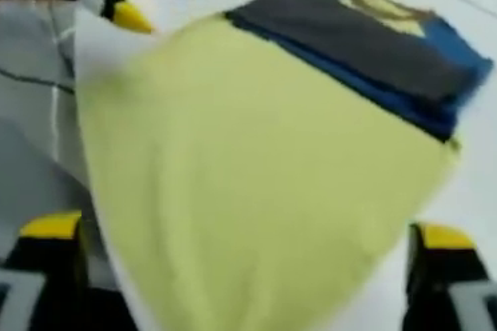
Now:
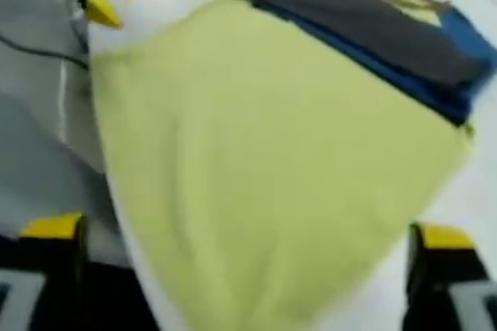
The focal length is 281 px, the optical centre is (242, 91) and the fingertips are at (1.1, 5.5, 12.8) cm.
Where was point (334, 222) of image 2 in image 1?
[315, 242]
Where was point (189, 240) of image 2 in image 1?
[171, 260]
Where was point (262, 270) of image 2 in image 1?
[244, 289]
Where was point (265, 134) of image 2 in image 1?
[244, 156]
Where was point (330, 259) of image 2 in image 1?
[312, 279]
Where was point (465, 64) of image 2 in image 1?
[450, 74]
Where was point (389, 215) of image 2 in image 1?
[372, 232]
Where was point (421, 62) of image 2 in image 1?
[403, 75]
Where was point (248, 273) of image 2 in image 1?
[230, 293]
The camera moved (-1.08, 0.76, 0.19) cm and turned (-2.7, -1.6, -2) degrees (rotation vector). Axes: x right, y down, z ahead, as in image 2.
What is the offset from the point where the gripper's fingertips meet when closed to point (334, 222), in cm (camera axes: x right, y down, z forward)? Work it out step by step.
Match in image 1: (315, 242)
Lens distortion: too large to triangulate
Depth by eye ≈ 15.3 cm
Right of the camera ≈ 5.6 cm
Down from the camera ≈ 8.0 cm
From the fingertips = (right, down, depth) − fingertips = (5.6, 8.0, 15.3) − (1.1, 5.5, 12.8) = (4.5, 2.5, 2.5) cm
Is that point where the fingertips would close? no
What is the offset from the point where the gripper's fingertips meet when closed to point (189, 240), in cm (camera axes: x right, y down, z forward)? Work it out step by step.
Match in image 1: (171, 260)
Lens distortion: too large to triangulate
Depth by eye ≈ 15.9 cm
Right of the camera ≈ -3.4 cm
Down from the camera ≈ 9.5 cm
From the fingertips = (right, down, depth) − fingertips = (-3.4, 9.5, 15.9) − (1.1, 5.5, 12.8) = (-4.5, 4.0, 3.1) cm
Is that point where the fingertips would close? no
